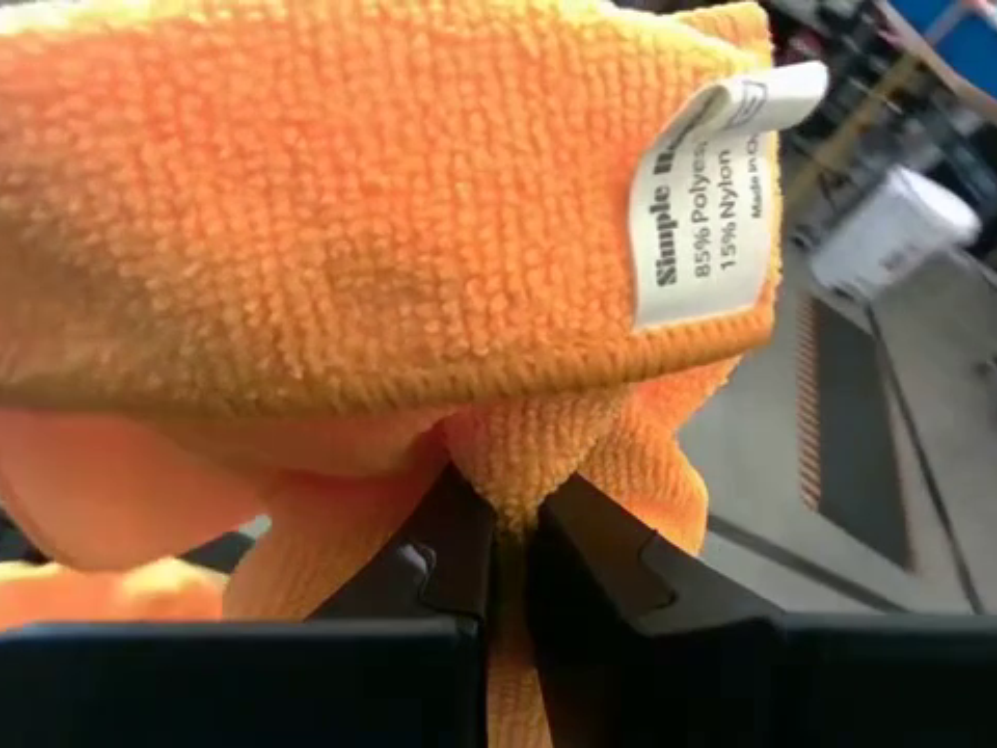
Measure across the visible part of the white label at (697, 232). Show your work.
Actual size ≈ 2.9 cm
Edge pixels: (669, 322), (748, 75)
Size in the image = √((748 - 669)² + (322 - 75)²) = 259 px
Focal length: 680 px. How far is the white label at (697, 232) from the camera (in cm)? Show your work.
Depth = focal length · actual size / size in the image = 680 · 2.9 / 259 = 7.6 cm
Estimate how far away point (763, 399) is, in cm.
258.8
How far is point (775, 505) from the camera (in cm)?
224.1
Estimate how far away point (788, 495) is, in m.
2.298
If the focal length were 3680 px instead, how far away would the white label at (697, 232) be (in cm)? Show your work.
Depth = focal length · actual size / size in the image = 3680 · 2.9 / 259 = 41.2 cm
